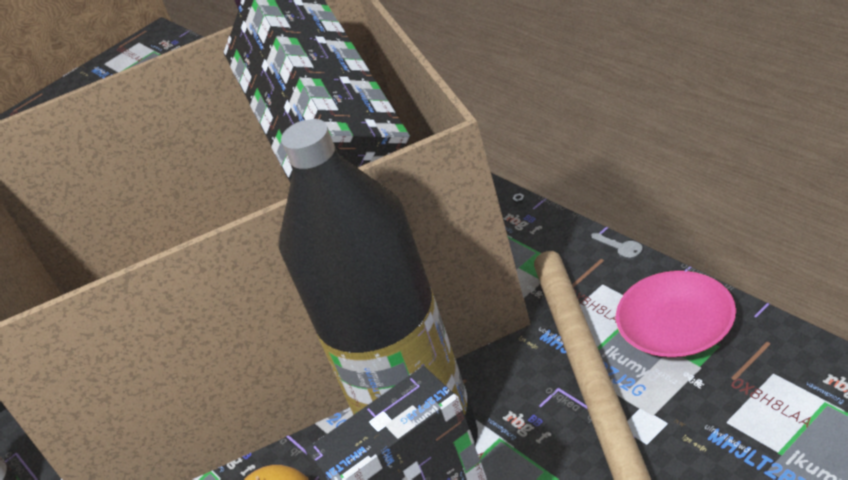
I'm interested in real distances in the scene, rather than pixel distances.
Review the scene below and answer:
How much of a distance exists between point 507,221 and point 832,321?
1.03 m

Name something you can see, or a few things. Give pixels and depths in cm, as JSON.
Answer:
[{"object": "bottle", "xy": [360, 274], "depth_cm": 69.1}, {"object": "key", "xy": [622, 248], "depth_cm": 97.1}]

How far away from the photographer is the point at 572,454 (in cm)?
82.1

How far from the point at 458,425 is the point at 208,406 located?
0.27 meters

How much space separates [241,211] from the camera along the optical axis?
111.8 centimetres

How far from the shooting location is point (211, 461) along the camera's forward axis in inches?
35.15

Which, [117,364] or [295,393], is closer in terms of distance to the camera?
[117,364]

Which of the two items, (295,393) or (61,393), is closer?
(61,393)

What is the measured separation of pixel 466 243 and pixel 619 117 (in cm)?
164.6

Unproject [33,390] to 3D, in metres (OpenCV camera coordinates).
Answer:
(-0.287, 0.111, 0.790)

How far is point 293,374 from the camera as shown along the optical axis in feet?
2.85

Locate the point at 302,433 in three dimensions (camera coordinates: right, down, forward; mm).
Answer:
(-102, 163, 905)

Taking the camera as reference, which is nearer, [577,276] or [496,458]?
[496,458]

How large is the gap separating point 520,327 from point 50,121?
0.47 m

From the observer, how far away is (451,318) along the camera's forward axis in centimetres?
89.7

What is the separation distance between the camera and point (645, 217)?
7.082 ft

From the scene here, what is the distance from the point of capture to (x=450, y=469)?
0.68 m

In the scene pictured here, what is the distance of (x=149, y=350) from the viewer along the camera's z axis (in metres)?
0.81
